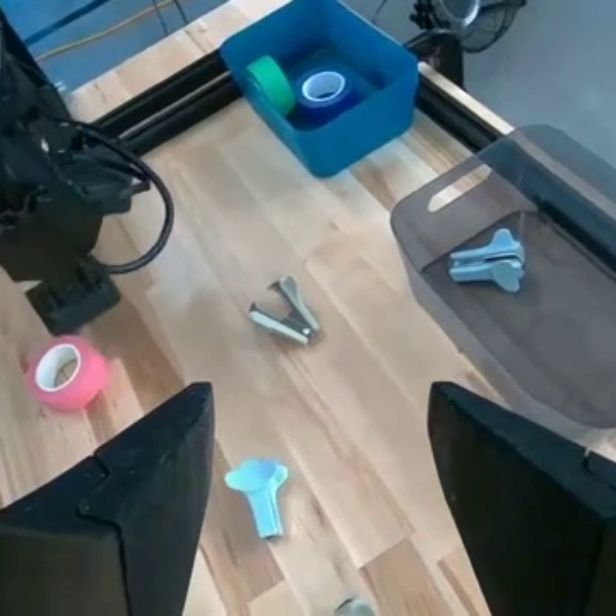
Is the width of the tape roll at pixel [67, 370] greater than 40 millimetres?
Yes.
To be placed on the blue bin at pixel [310, 35], does the tape roll have to go down or up in the frame?
Up.
Versus the tape roll, is the blue bin at pixel [310, 35] further right or further left in the image?
Right.
